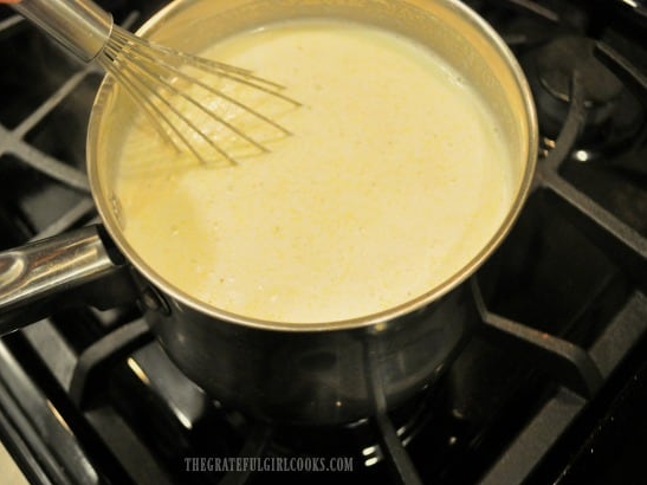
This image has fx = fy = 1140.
Give the 3D distance separating the point at 386,246 and the whisk wire loop @ 208,109. (Unit: mm) 112 millimetres
Length of the straight line joining the point at 228,44 and the point at 290,215? (Unit: mm) 106 millimetres
How far back from the lens is the whisk wire loop @ 208,109? (Unit: mm) 499 millimetres
Which is nearer to the camera, would you say: the point at 228,44 or the point at 386,246? The point at 386,246
Tell me the distance between the camera and the point at 290,215. (Unit: mm) 451 millimetres
